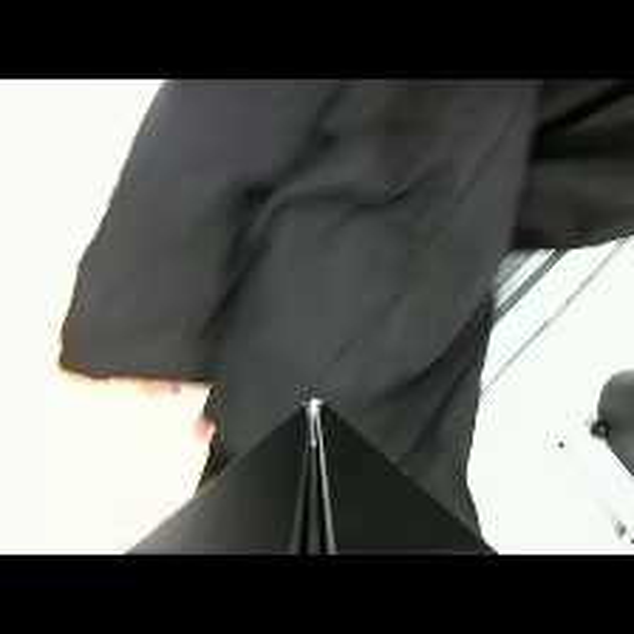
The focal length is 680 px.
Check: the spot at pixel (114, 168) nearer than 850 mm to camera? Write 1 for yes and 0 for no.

1

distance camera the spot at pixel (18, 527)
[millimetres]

445 mm.

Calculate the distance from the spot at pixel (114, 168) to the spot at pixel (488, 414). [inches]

15.0 in.

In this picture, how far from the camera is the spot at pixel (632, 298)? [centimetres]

69.8 cm.

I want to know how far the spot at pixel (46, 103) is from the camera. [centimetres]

48.3 cm.

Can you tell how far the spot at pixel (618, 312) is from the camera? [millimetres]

690 mm.

